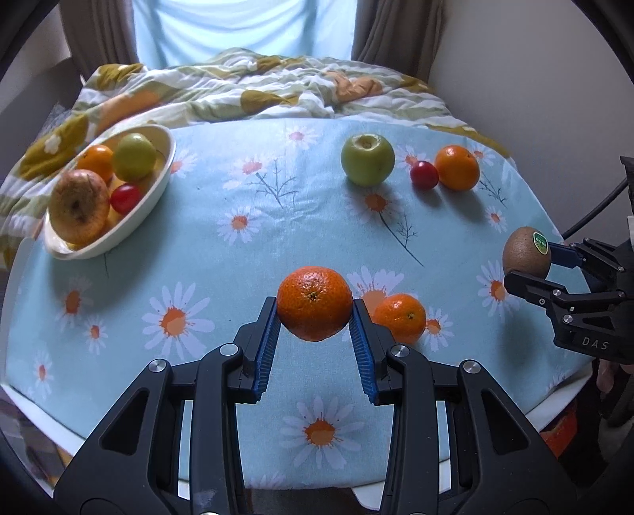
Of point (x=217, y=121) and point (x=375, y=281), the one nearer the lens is point (x=375, y=281).
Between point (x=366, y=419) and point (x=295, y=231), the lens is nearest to point (x=366, y=419).
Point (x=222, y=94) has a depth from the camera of sixty-two centimetres.
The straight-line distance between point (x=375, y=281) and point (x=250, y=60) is one hundred fourteen centimetres.
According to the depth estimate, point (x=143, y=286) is seventeen centimetres from the camera.
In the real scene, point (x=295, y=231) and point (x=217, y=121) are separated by fifty-nine centimetres, point to point.
